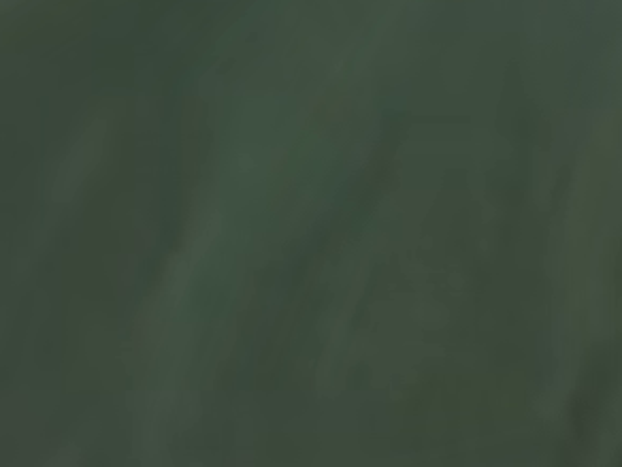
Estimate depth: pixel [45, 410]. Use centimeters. ~27.1cm
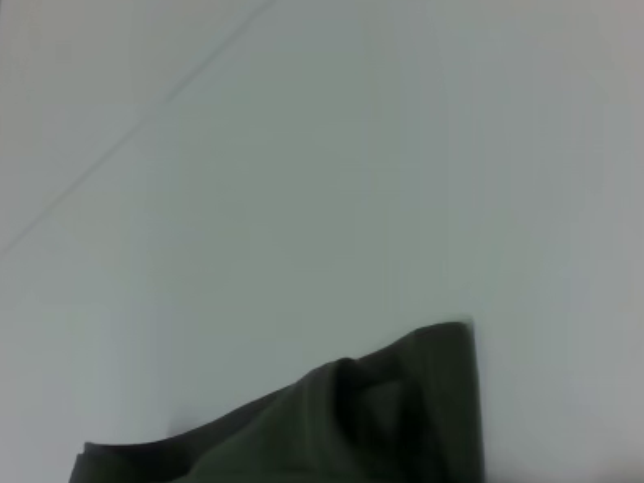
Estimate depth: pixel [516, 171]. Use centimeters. ~32.0cm
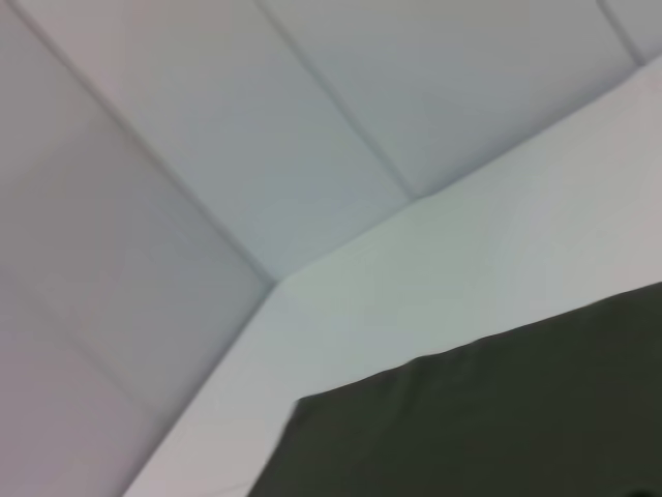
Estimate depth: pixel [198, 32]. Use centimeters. ~100.2cm
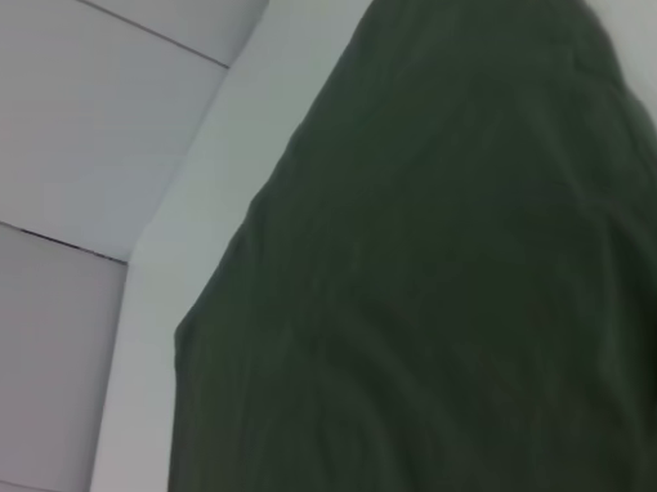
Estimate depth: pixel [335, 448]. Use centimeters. ~41.5cm
